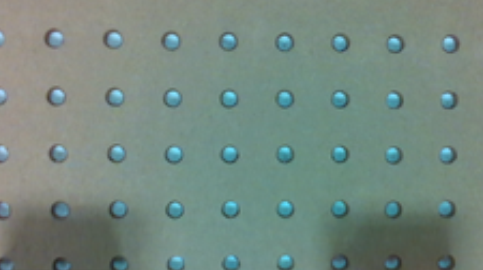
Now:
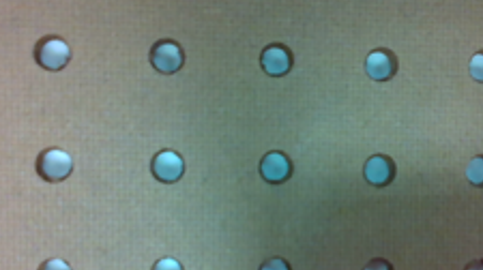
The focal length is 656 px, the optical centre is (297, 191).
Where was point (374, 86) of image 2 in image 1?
[390, 167]
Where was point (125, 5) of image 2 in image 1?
[265, 130]
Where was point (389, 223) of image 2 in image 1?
[398, 237]
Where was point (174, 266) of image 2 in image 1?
[288, 259]
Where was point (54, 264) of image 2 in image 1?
[229, 258]
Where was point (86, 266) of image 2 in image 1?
[246, 260]
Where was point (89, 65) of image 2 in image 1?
[247, 160]
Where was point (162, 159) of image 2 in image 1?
[281, 205]
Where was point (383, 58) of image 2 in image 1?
[394, 152]
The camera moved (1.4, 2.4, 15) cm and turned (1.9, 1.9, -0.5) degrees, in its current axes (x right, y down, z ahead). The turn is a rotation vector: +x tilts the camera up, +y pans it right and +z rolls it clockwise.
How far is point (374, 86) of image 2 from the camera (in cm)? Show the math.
Same point in image 1: (390, 167)
Lens distortion: small
Corrected for the turn = (390, 167) rotated by (-1.9, -1.9, 0.5) degrees = (368, 190)
Disparity in y = 190 - 86 = 104 px
Pixels from centre = 190 - 191 = -1 px
Depth = (focal length × move down - pixels from centre × move ahead) / disparity = (656 × 2.4 - (-1) × 15) / 104 = (1574.4 - (-15)) / 104 = 1589.4 / 104 = 15.3 cm
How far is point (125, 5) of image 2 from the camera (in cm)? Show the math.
Same point in image 1: (265, 130)
Lens distortion: small
Corrected for the turn = (265, 130) rotated by (-1.9, -1.9, 0.5) degrees = (244, 151)
Disparity in y = 151 - 5 = 146 px
Pixels from centre = 151 - 191 = -40 px
Depth = (focal length × move down - pixels from centre × move ahead) / disparity = (656 × 2.4 - (-40) × 15) / 146 = (1574.4 - (-600)) / 146 = 2174.4 / 146 = 14.9 cm
